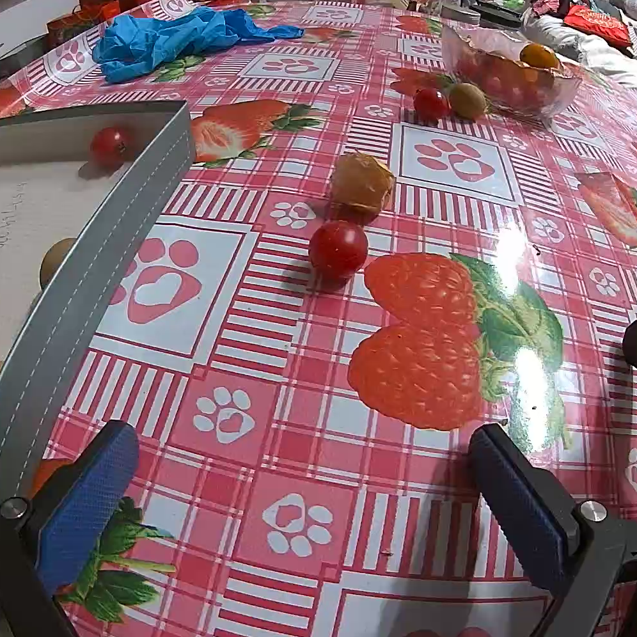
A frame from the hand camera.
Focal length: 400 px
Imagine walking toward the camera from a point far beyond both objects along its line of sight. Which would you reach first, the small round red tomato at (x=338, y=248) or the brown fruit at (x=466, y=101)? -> the brown fruit
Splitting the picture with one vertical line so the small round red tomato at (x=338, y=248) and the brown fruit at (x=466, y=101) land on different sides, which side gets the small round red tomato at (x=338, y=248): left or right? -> left
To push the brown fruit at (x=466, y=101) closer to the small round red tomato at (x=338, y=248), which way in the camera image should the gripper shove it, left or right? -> left
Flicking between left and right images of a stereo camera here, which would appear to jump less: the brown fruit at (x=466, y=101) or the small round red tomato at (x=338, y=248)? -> the brown fruit
